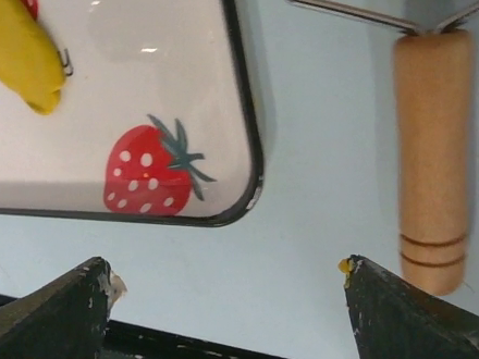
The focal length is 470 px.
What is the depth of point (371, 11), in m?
0.193
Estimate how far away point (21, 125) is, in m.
0.333
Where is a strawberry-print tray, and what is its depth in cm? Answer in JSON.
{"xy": [143, 151], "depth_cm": 29.0}
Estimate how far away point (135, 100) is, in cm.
27.5
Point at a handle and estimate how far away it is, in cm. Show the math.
Position in the image: (434, 64)
Opposite edges: (401, 163), (466, 163)
Size in the image = 466 - 401 = 65 px
Actual size ≈ 2.5 cm
Depth = focal length × actual size / size in the image = 470 × 2.5 / 65 = 18.1 cm
